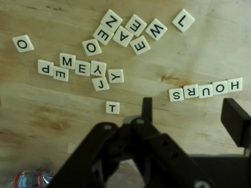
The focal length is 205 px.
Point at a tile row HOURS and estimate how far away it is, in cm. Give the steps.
Pixel: (205, 90)
Opposite edges: (169, 95), (242, 84)
Apparent size = √((242 - 169)² + (95 - 84)²) = 74 px
Real size ≈ 9.4 cm
Depth = focal length × real size / apparent size = 205 × 9.4 / 74 = 26.0 cm
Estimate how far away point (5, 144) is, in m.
0.331
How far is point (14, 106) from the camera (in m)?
0.293
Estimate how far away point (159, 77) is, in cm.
26.3
